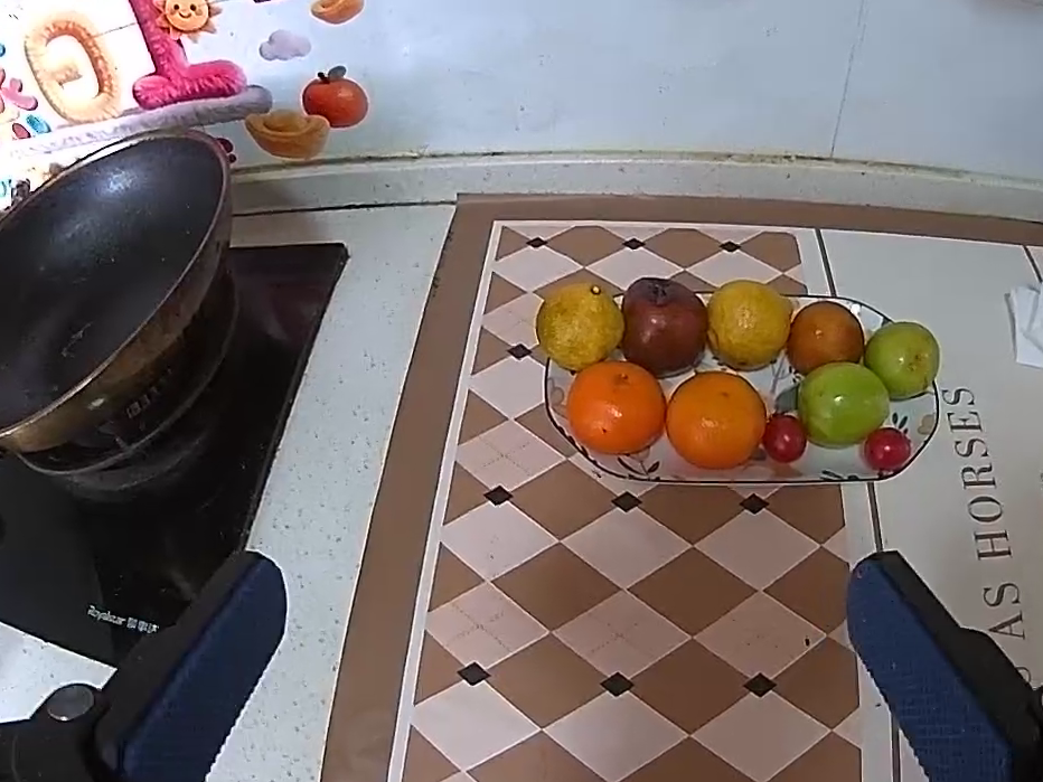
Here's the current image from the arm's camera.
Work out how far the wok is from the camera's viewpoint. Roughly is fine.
~19 in.
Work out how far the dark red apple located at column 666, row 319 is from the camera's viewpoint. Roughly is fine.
~17 in.
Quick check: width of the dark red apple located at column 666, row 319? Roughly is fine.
~2 in.
